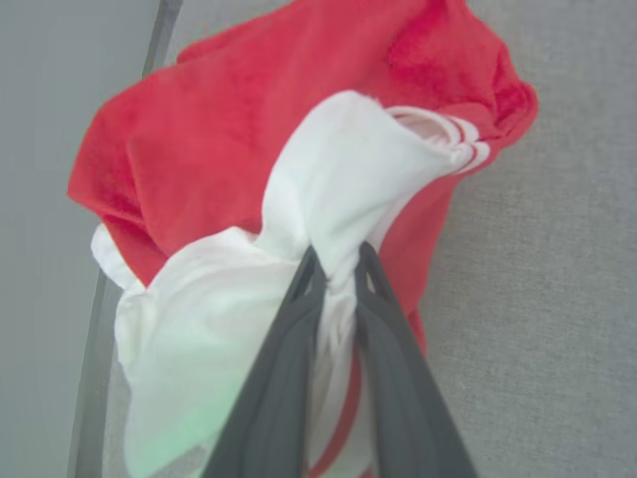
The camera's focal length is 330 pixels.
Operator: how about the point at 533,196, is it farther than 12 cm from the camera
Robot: yep
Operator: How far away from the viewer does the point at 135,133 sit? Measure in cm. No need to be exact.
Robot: It's about 18 cm away.
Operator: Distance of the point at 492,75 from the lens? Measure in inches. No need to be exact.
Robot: Somewhere near 6 in.
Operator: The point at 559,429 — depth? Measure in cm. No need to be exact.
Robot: 16 cm, roughly.
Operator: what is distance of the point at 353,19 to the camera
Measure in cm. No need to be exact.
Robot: Close to 14 cm.
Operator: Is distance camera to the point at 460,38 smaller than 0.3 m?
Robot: yep
